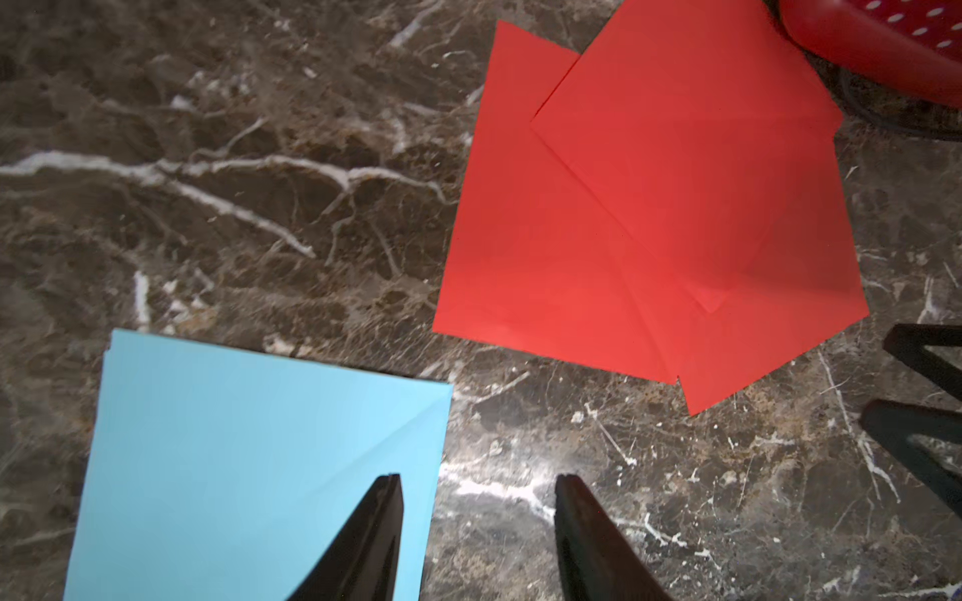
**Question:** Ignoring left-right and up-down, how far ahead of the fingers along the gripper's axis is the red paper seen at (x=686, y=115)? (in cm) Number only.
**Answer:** 20.8

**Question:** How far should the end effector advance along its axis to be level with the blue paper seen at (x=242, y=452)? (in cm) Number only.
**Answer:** 7.7

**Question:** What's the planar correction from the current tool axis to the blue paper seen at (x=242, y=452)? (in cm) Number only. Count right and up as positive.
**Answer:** (-13.9, -7.6)

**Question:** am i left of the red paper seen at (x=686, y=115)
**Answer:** Yes

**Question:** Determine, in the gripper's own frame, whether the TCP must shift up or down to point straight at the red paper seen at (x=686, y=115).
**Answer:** up

